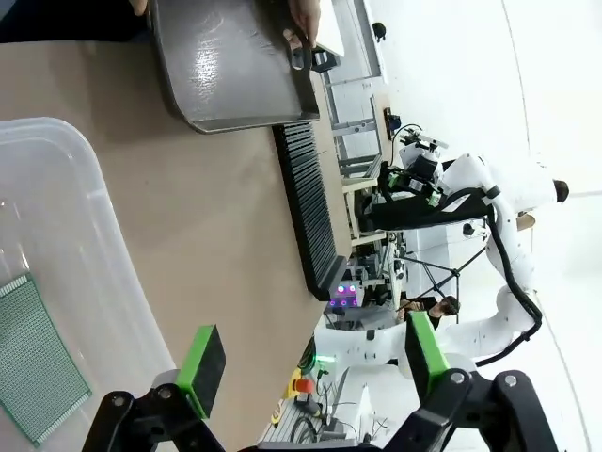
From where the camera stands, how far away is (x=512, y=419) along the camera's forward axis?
0.234 ft

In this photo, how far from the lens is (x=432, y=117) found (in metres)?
3.34

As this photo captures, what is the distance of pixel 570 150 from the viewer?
9.808 ft

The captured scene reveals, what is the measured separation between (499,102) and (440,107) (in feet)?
2.25

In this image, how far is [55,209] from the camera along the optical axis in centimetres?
18.4

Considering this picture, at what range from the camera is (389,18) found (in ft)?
9.83

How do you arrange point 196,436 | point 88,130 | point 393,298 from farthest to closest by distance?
point 393,298, point 88,130, point 196,436

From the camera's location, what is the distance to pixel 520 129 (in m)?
3.09

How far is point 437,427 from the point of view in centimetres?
7.1

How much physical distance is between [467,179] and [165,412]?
2.953ft

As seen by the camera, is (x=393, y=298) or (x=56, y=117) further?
(x=393, y=298)

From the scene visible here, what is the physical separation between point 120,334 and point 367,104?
11.864ft

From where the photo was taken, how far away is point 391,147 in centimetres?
264.2

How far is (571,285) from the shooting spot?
11.153 ft

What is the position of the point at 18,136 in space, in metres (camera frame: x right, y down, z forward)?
(-0.141, -0.047, 0.124)

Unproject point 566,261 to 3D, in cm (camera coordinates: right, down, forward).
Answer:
(346.3, 39.5, 348.4)

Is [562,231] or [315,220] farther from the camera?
[562,231]

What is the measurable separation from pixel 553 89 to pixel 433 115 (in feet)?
4.97

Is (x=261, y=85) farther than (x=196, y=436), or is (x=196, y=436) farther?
(x=261, y=85)

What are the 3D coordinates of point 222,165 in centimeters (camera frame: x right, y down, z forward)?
(-11.3, -9.4, 47.7)

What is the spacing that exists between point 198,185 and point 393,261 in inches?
99.61

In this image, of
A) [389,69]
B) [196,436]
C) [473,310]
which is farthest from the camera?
[473,310]

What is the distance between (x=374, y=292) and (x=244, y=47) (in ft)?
9.33
